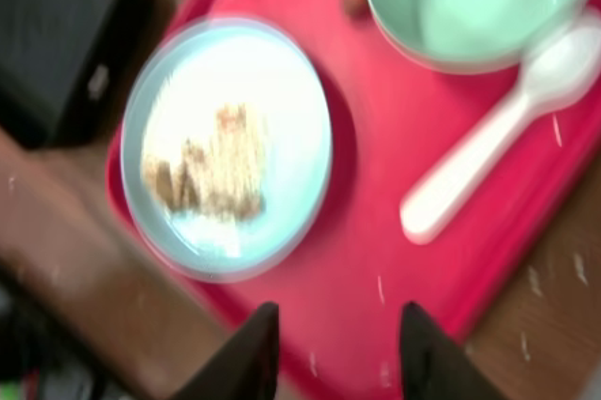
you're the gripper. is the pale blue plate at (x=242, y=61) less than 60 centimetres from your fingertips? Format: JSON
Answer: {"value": true}
